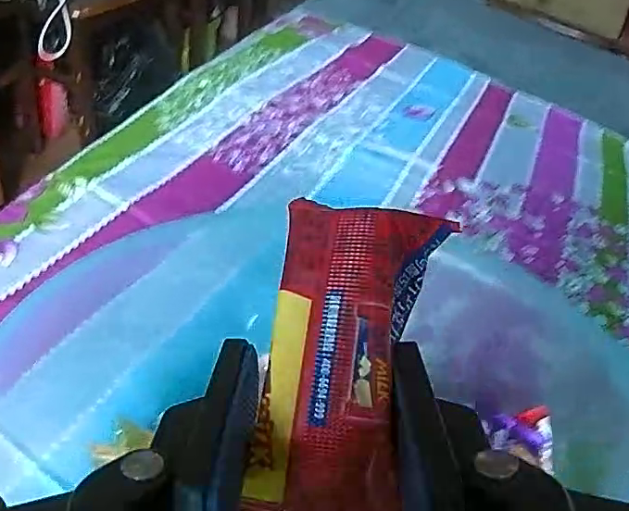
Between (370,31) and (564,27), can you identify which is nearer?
(370,31)

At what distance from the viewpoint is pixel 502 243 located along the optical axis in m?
0.545

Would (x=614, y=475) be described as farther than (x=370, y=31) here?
No

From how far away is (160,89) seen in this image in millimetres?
1382

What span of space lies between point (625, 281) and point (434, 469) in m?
0.549

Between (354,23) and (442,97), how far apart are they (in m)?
0.259

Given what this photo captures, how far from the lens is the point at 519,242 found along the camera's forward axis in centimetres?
55.1

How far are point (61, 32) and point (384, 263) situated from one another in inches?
46.65

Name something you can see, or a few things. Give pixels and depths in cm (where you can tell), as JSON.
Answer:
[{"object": "red wafer pack", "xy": [349, 339], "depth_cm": 11.7}, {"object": "clear blue bowl", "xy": [53, 404]}]

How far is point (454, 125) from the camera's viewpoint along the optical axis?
69.4 centimetres

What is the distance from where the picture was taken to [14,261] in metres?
0.415

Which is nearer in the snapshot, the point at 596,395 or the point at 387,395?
the point at 387,395

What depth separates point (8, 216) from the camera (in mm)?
454

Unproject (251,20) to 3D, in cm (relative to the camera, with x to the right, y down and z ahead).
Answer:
(-22.9, -83.4, 190.3)

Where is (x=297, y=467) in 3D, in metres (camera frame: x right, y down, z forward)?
(-0.003, 0.041, 0.105)

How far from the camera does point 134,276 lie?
27.9 cm

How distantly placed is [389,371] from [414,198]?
0.469 meters

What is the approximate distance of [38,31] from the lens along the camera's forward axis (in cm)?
104.0
